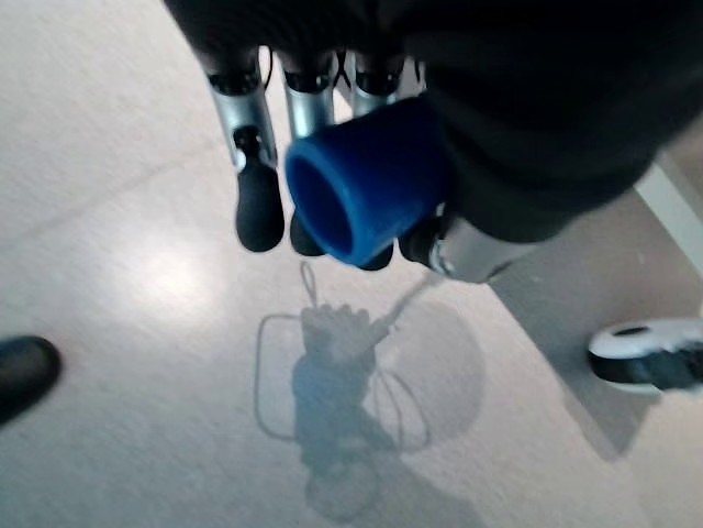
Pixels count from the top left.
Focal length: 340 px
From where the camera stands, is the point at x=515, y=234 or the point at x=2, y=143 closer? point at x=515, y=234
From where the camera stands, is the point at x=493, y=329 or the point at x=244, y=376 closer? point at x=244, y=376
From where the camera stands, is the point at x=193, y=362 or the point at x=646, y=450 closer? point at x=193, y=362
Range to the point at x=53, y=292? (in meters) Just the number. 0.33
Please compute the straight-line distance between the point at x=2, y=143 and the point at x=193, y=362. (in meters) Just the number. 0.30
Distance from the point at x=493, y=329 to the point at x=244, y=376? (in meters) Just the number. 0.30
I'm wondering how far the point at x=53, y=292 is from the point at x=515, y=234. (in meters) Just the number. 0.41
